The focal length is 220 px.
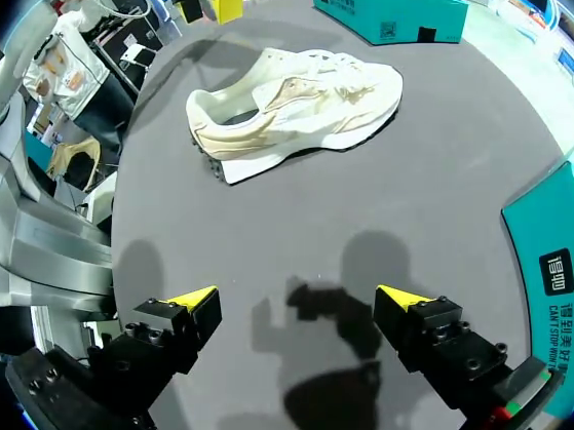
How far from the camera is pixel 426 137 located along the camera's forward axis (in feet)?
0.800

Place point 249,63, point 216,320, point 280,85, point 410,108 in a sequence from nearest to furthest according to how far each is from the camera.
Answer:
point 216,320 < point 280,85 < point 410,108 < point 249,63

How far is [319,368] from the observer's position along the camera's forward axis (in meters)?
0.189

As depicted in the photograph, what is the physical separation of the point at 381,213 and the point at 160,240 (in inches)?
11.92

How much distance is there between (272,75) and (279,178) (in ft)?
0.427

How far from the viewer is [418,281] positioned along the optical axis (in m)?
0.196

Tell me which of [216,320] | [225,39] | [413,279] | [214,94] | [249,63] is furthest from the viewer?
[225,39]

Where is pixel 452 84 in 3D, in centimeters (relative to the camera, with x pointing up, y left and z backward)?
(24.4, -30.4, -26.1)

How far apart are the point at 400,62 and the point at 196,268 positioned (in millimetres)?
496

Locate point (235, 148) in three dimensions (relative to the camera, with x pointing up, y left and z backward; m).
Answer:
(0.072, 0.056, -0.224)

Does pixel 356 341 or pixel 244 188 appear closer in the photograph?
pixel 356 341

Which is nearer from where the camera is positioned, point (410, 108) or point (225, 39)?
point (410, 108)

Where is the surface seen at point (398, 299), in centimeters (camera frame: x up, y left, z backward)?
(-4.0, -5.2, -8.7)

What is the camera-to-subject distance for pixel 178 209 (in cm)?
29.4

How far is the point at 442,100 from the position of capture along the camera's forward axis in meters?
0.256

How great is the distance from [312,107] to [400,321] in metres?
0.207

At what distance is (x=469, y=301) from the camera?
0.169 metres

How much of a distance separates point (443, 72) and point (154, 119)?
2.051 feet

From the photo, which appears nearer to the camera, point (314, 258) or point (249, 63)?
point (314, 258)

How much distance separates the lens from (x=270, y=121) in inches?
7.97

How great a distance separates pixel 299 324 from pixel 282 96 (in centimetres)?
23.1

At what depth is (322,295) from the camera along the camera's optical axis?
0.216 metres

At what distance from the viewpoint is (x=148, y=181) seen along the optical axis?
0.333 metres
